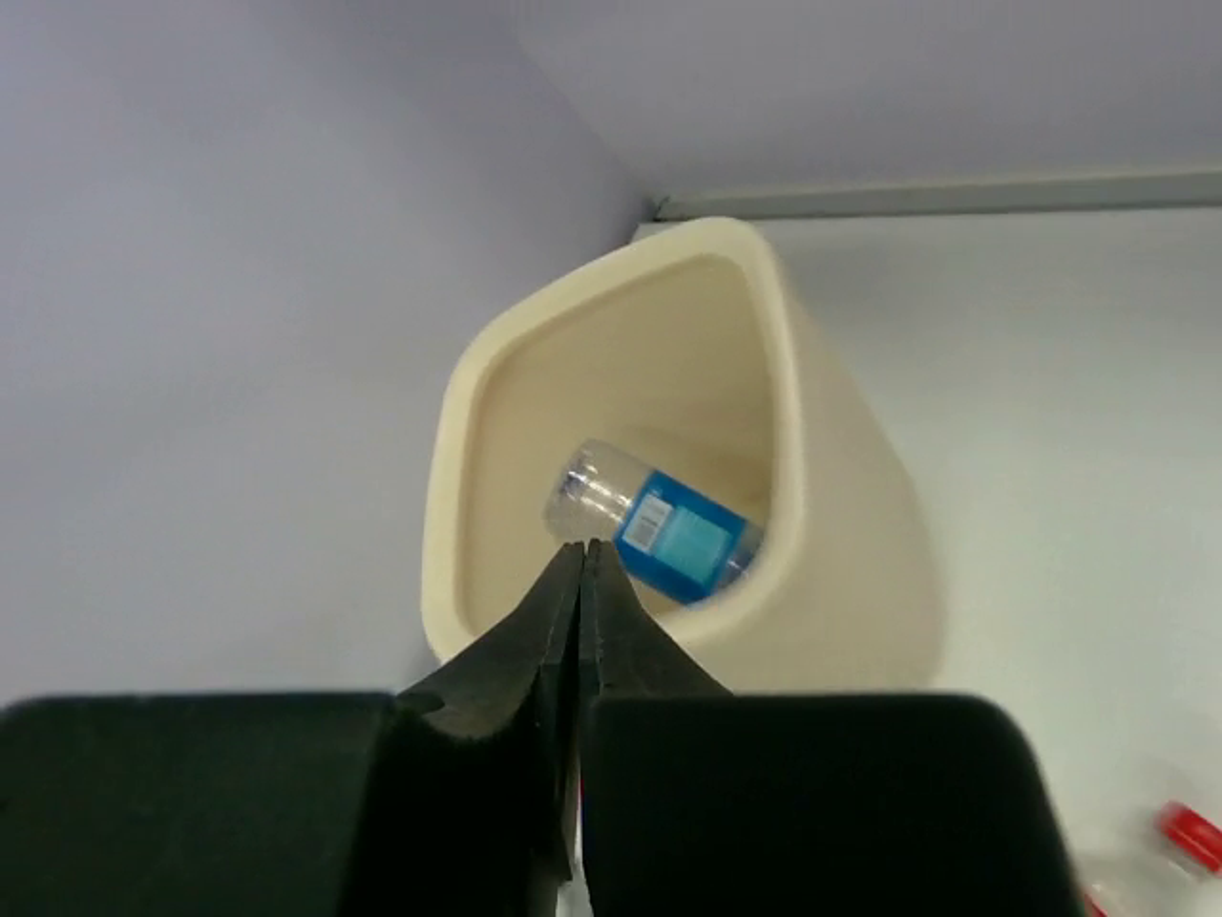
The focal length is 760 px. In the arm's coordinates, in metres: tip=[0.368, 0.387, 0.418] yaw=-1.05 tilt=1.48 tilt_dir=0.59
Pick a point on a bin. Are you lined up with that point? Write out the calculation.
Bin: at (869, 574)
Spot straight below the gripper: (1013, 809)
Error right in the image ≈ 0.000 m
Error up in the image ≈ 0.071 m
Image right, in the arm's axes = (cos(yaw), sin(yaw)) = (cos(-1.05), sin(-1.05)) = (0.498, -0.867)
Image up, in the arm's axes = (-sin(yaw), cos(yaw)) = (0.867, 0.498)
Move = error right × image right + error up × image up = 0.000 × (0.498, -0.867) + 0.071 × (0.867, 0.498) = (0.062, 0.035) m
Target = tip + move = (0.368, 0.387) + (0.062, 0.035) = (0.430, 0.422) m
Length of the move = √(0.062² + 0.035²) = 0.071 m
Lined up (within 0.02 m)? 0.071 ≥ 0.02, so no
